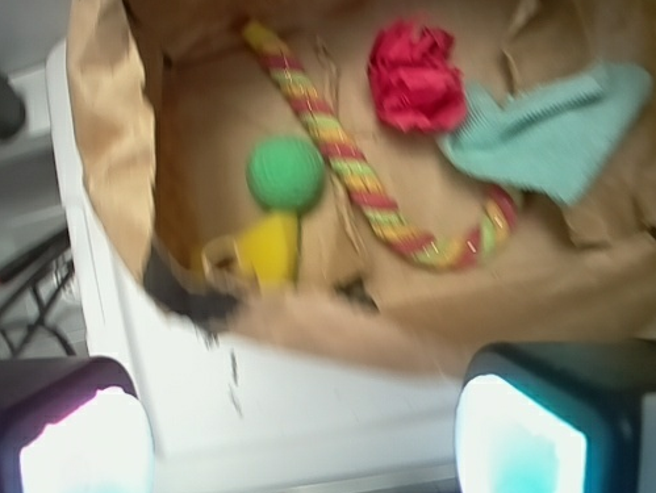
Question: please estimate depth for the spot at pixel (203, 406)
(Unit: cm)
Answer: Approximately 25.0 cm.

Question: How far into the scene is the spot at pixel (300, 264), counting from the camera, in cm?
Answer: Approximately 25.8 cm.

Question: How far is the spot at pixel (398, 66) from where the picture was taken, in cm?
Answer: Approximately 23.2 cm.

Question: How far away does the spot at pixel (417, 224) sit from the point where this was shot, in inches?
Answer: Approximately 10.8 in.

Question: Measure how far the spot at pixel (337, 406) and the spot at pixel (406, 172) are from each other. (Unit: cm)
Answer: Approximately 14.6 cm.

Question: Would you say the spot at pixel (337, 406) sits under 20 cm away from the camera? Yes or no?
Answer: No.

